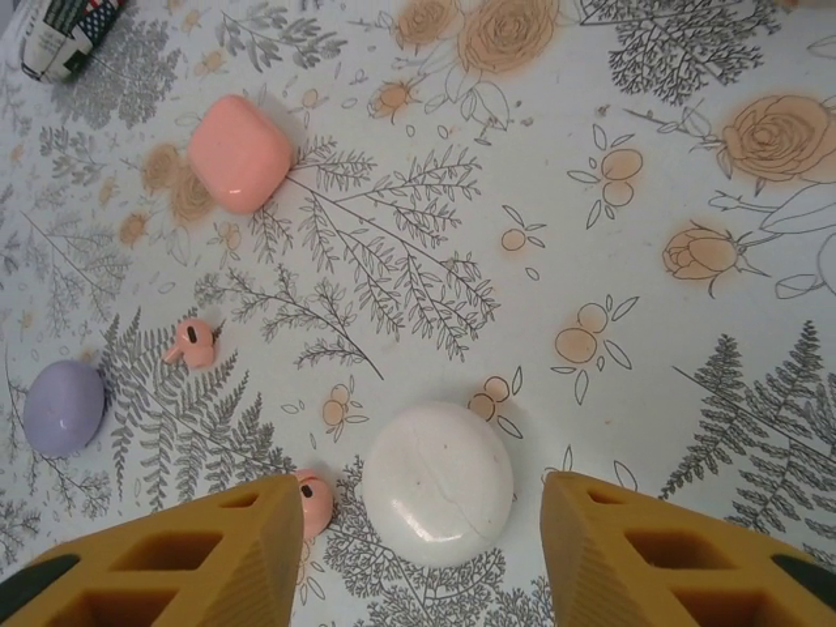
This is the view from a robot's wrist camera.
Q: Does the salmon-pink earbud at (x=192, y=336) stretch wider than 1.6 inches?
A: no
Q: Please give distance of the salmon-pink earbud at (x=192, y=336) from the small pink rounded case at (x=239, y=153). Roughly is fine.
A: 3 inches
